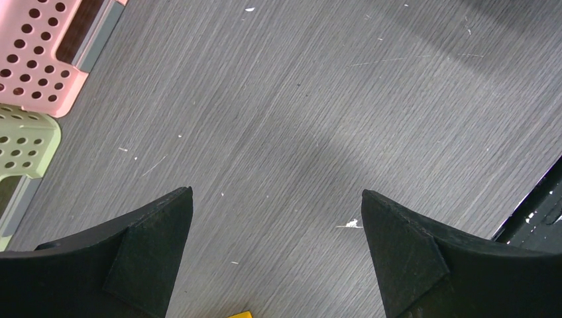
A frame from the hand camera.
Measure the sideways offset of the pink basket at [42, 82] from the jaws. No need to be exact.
Left 23 cm.
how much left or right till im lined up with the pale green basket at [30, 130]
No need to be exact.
Left 25 cm.
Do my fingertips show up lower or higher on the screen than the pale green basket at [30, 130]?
Lower.
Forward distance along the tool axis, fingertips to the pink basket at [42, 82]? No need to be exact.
~16 cm.
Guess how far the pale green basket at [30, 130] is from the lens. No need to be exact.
~29 cm.
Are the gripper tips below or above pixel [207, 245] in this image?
Above.
